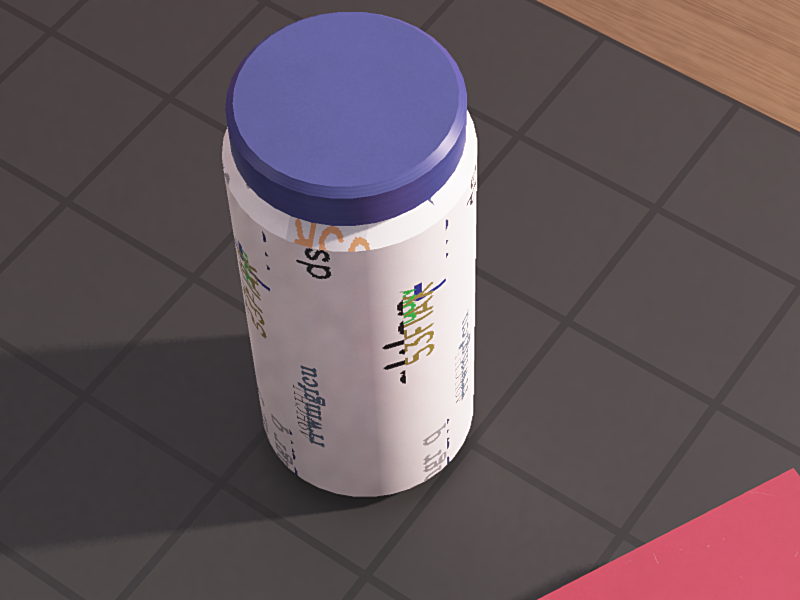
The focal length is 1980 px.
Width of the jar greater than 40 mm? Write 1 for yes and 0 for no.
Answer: 1
